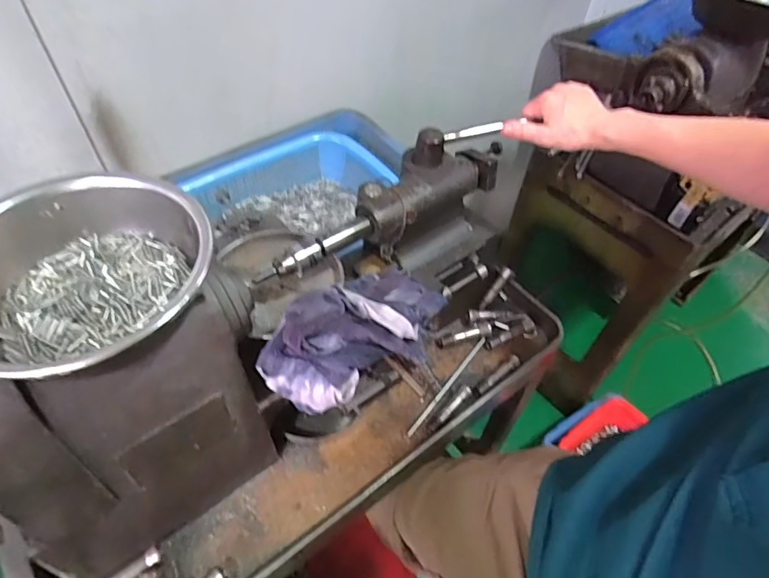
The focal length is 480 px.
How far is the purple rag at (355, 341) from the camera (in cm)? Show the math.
Edges: (266, 385), (443, 294)
Actual size across the line of sight ≈ 18.5 cm
Apparent size = sqrt((443 - 266)^2 + (385 - 294)^2) = 199 px
Distance = focal length * actual size / apparent size = 480 * 18.5 / 199 = 44.6 cm
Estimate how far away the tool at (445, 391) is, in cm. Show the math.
Edges: (485, 337), (407, 437)
Actual size across the line of sight ≈ 17.3 cm
Apparent size = sqrt((485 - 407)^2 + (437 - 337)^2) = 127 px
Distance = focal length * actual size / apparent size = 480 * 17.3 / 127 = 65.4 cm
